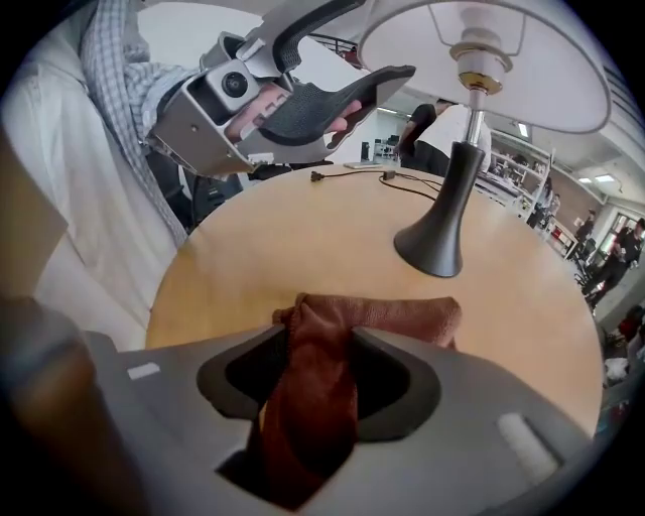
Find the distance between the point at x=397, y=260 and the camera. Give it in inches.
6 in
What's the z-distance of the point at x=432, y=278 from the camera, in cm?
14 cm
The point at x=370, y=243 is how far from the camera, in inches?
7 in
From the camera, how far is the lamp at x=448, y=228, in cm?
14 cm
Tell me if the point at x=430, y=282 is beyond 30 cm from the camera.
no
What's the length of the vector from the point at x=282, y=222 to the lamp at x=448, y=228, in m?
0.23 m
